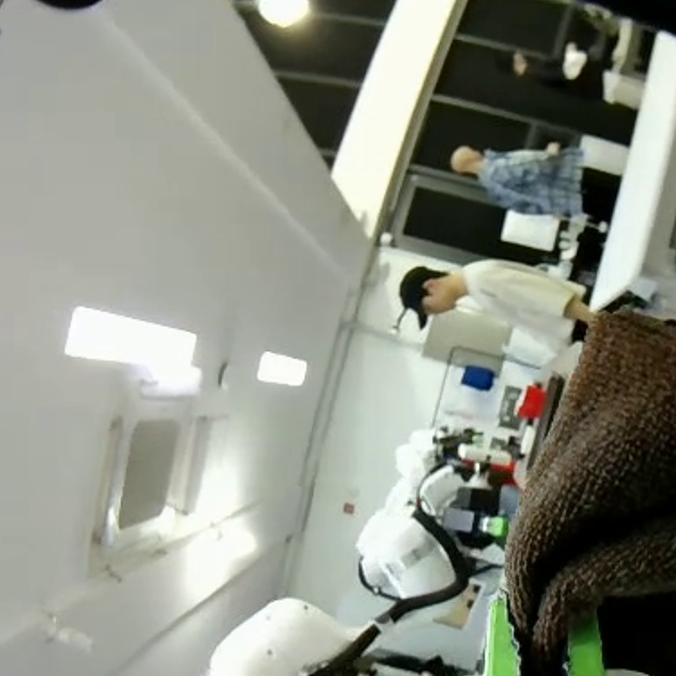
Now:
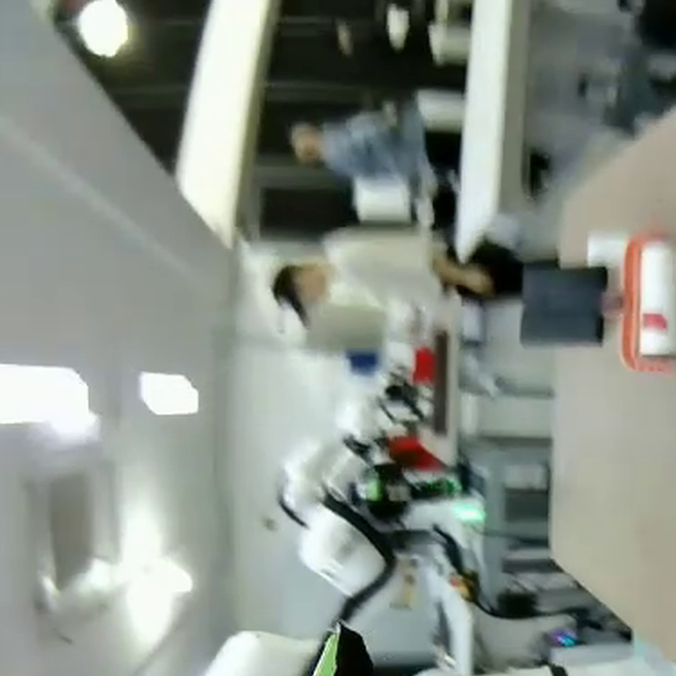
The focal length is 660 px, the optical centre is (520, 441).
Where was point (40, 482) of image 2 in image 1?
[128, 422]
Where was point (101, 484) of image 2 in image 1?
[189, 436]
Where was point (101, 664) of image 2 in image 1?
[143, 607]
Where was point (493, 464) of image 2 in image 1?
hidden
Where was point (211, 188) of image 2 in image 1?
[363, 180]
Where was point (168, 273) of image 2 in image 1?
[303, 249]
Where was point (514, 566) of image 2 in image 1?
hidden
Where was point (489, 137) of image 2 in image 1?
[645, 199]
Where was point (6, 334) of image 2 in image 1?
[127, 274]
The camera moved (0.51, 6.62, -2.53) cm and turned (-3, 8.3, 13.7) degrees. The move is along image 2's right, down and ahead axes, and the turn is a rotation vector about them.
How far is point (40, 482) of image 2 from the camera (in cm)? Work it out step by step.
Match in image 1: (128, 422)
Lens distortion: too large to triangulate
Estimated depth ≈ 218.7 cm
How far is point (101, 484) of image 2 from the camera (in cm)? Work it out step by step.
Match in image 1: (189, 436)
Lens distortion: too large to triangulate
Estimated depth ≈ 277.7 cm
